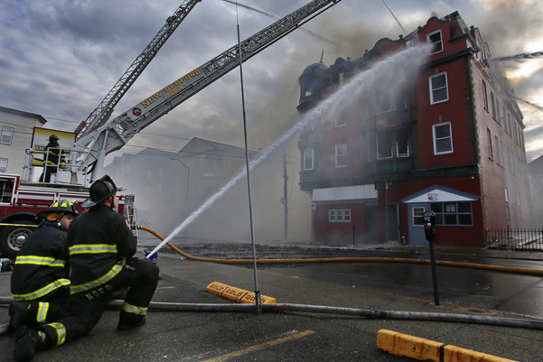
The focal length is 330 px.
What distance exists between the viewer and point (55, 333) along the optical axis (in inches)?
123

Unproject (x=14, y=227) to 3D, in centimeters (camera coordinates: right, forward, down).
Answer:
(-694, 921, 124)

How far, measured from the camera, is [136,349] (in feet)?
10.5

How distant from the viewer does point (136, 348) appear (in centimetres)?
321

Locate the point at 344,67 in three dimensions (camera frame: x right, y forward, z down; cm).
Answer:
(485, 2132, -753)

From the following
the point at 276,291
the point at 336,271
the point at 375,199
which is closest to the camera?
the point at 276,291

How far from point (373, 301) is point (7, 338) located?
4514mm

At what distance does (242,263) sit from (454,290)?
602 cm

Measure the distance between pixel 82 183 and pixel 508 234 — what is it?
19233mm

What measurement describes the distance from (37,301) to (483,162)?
18.1m

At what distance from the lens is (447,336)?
3447mm

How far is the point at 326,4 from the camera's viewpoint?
51.8ft

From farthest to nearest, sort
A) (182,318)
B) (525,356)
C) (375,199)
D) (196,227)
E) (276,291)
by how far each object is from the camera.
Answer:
(196,227), (375,199), (276,291), (182,318), (525,356)

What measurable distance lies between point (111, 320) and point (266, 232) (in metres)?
30.7

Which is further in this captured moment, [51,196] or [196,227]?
[196,227]

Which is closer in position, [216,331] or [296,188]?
[216,331]

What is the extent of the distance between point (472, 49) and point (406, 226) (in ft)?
31.9

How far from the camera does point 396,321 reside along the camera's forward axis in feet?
13.0

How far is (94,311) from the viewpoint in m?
3.53

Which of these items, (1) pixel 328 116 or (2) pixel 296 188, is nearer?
(1) pixel 328 116

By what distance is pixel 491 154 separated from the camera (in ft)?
58.2

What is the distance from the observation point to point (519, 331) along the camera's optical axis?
3.58 metres

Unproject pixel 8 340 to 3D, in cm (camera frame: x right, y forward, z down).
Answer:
(-256, 340, 155)
